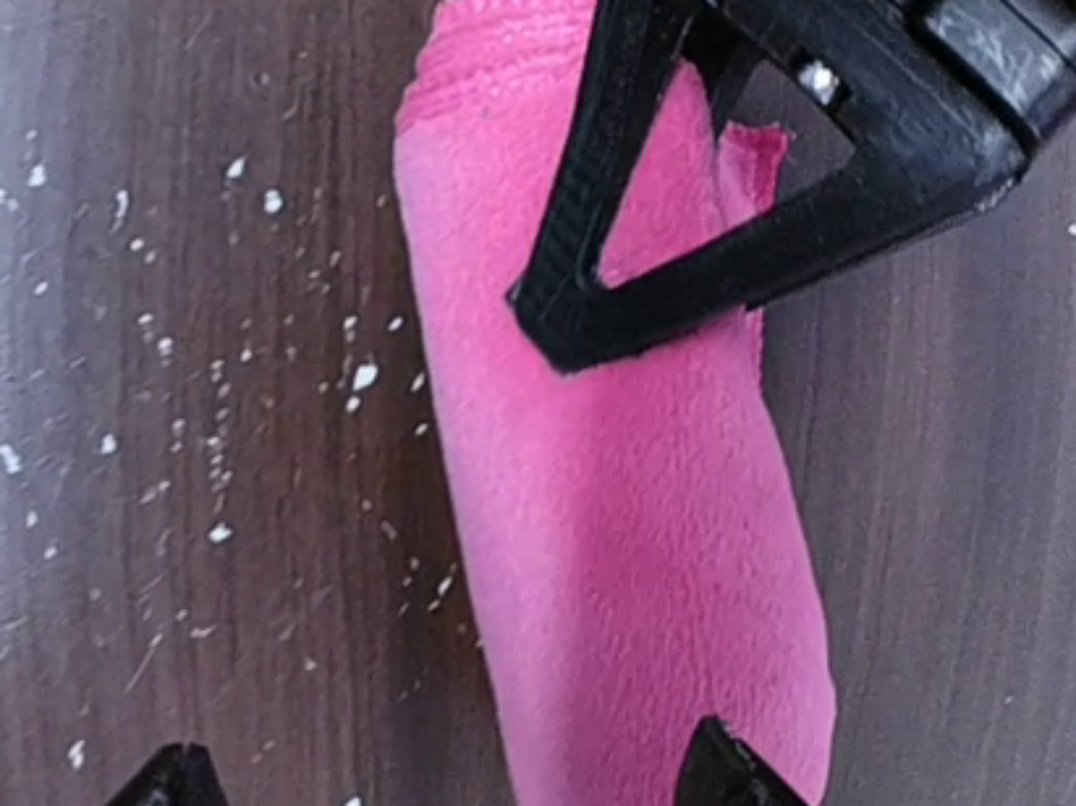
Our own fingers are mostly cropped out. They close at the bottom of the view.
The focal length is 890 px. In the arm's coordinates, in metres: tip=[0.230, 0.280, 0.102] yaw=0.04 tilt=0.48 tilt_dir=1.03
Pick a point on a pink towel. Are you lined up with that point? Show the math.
Pink towel: pixel (627, 519)
Spot straight below the gripper: (331, 572)
Offset right in the picture ~ 0.037 m
Offset up in the picture ~ 0.023 m
Picture right, in the arm's axes = (cos(yaw), sin(yaw)) = (cos(0.04), sin(0.04)) = (0.999, 0.040)
Picture up, in the arm's axes = (-sin(yaw), cos(yaw)) = (-0.040, 0.999)
Move = offset right * picture right + offset up * picture up = 0.037 * (0.999, 0.040) + 0.023 * (-0.040, 0.999) = (0.036, 0.024) m
New position = tip + move = (0.230, 0.280) + (0.036, 0.024) = (0.266, 0.304) m
Distance to move = sqrt(0.036**2 + 0.024**2) = 0.043 m
Lined up (within 0.02 m)? 0.043 >= 0.02, so no
